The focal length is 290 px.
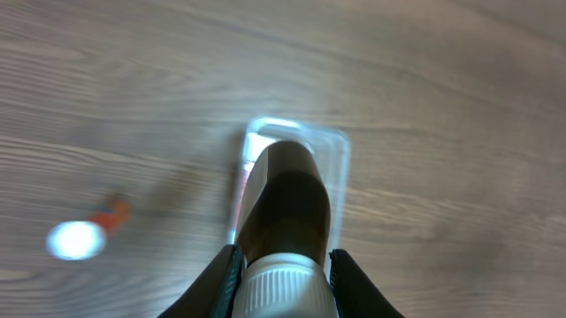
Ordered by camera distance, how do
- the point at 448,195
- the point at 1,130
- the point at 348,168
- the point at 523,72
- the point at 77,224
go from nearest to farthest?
1. the point at 77,224
2. the point at 1,130
3. the point at 348,168
4. the point at 448,195
5. the point at 523,72

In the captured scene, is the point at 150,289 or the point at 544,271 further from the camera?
the point at 544,271

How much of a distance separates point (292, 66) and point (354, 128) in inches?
5.66

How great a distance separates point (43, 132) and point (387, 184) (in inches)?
20.06

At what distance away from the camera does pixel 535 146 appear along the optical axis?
607 millimetres

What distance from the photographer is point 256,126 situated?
1.424 ft

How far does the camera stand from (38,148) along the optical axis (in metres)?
0.35

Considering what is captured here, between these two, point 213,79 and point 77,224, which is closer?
point 77,224

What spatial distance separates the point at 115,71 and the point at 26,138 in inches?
5.23

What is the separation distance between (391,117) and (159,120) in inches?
14.78

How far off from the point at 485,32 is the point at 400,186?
14.13 inches

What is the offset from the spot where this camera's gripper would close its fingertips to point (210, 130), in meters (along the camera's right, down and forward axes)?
(-0.105, -0.077, 0.319)

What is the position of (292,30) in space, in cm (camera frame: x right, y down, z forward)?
(1.2, -20.2, 44.7)

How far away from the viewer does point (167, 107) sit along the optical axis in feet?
1.30

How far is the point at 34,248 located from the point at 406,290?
57.1 centimetres

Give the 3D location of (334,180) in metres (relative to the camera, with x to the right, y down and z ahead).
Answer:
(0.082, 0.034, 0.472)

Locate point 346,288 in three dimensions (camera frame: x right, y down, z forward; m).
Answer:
(0.015, 0.032, 0.072)

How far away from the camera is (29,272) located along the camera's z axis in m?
0.35

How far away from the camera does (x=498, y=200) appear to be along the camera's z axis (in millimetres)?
578

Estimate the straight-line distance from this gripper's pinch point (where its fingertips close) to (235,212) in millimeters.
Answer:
342

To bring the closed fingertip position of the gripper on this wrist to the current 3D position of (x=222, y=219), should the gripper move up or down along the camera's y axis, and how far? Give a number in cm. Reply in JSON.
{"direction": "down", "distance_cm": 5.4}

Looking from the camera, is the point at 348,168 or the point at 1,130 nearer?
the point at 1,130

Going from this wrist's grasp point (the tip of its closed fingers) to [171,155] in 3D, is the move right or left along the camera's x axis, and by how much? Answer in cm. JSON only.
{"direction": "left", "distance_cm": 15.7}

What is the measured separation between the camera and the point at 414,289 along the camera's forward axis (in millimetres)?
522

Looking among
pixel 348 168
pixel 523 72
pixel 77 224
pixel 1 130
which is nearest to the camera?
pixel 77 224

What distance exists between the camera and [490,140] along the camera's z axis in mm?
570

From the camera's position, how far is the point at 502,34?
57.4 centimetres
